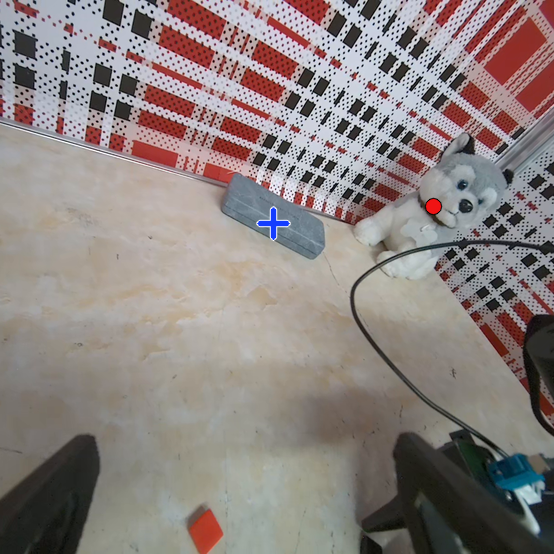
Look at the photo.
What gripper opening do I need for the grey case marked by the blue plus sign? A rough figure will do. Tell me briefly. About 0.07 m across.
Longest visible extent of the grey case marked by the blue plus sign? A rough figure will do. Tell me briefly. I'd say 0.16 m.
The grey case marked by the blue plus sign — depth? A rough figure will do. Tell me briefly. I'd estimate 0.44 m.
